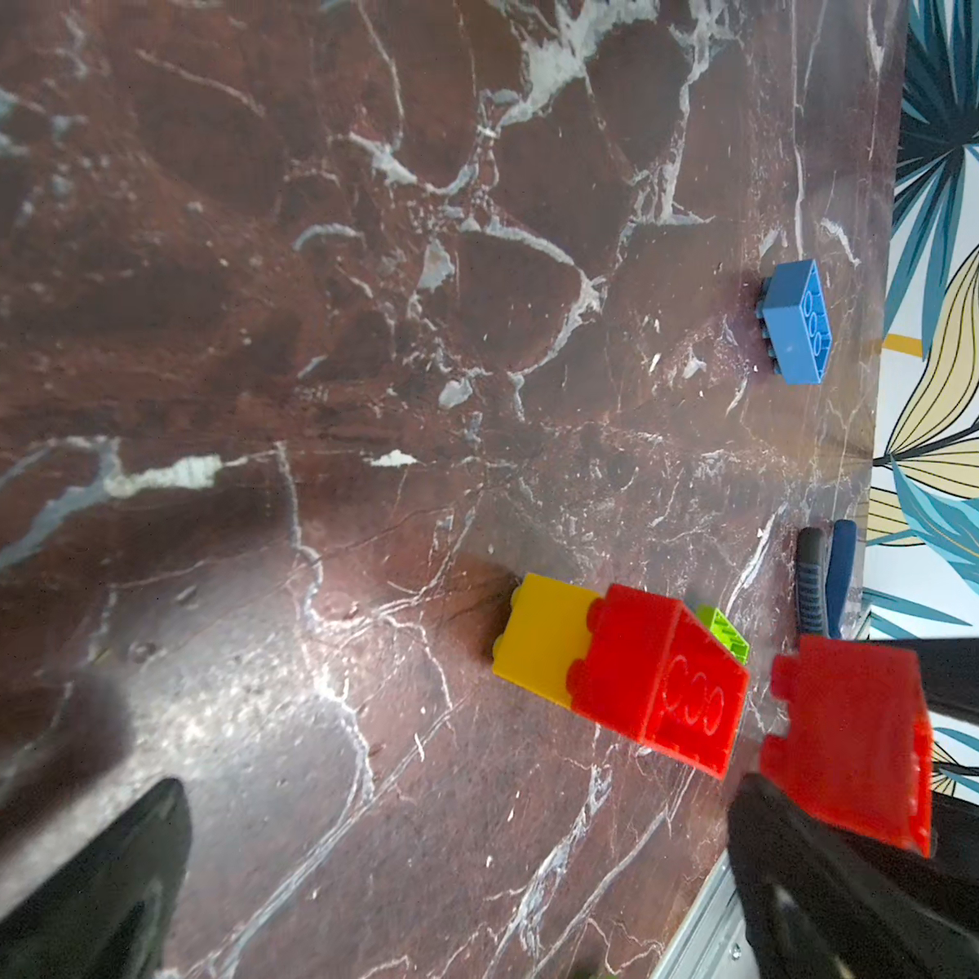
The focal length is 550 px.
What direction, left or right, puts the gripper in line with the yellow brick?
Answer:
right
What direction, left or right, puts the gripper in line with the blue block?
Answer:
right
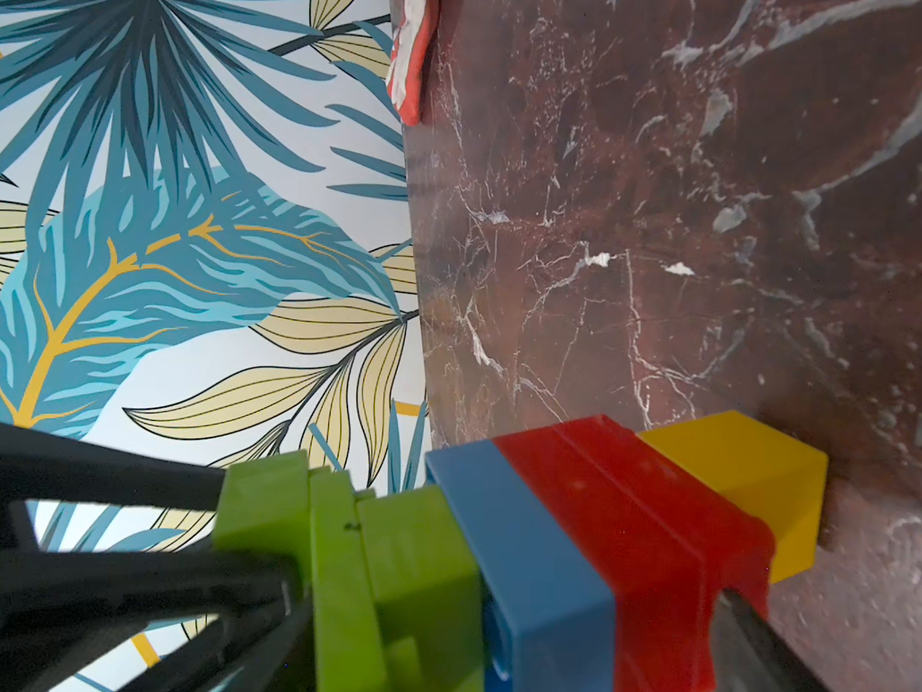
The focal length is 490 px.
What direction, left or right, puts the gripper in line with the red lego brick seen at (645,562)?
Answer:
right
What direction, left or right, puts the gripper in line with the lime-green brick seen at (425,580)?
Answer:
left
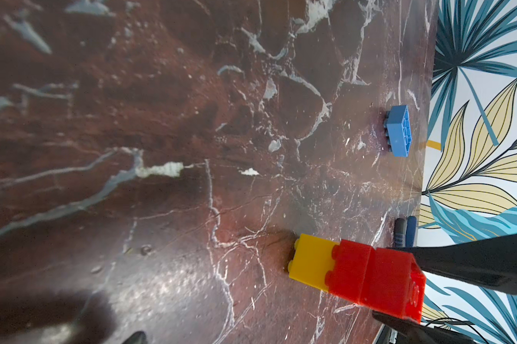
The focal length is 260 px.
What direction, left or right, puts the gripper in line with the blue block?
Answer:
right
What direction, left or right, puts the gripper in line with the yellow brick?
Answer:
right
